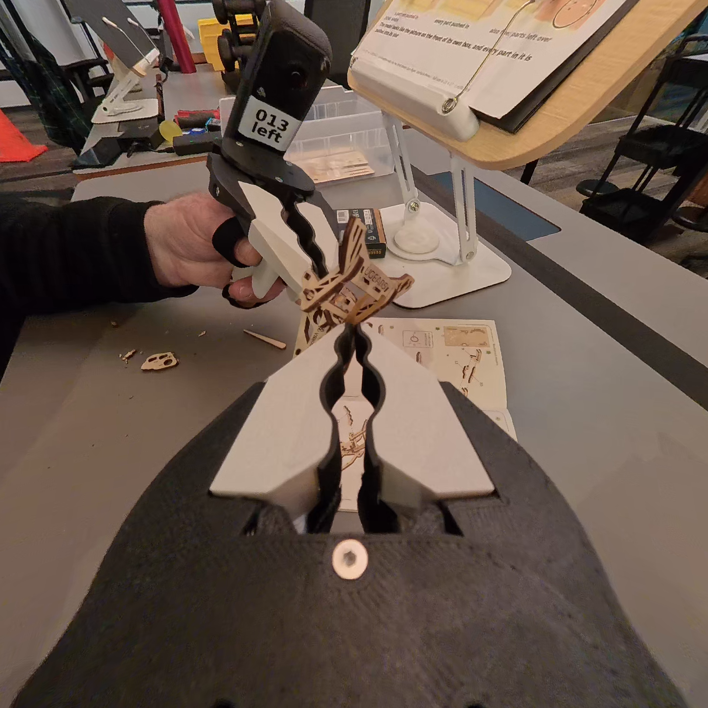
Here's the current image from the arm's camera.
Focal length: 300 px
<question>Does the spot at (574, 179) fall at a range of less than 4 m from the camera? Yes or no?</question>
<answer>Yes</answer>
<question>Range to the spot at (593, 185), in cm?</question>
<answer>Approximately 191.5 cm</answer>
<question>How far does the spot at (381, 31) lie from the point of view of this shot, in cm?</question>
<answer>Approximately 32.7 cm</answer>
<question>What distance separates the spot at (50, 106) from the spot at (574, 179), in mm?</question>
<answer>Approximately 3115 mm</answer>
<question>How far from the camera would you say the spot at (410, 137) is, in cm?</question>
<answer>Approximately 70.6 cm</answer>
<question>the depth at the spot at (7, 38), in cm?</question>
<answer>Approximately 115.5 cm</answer>
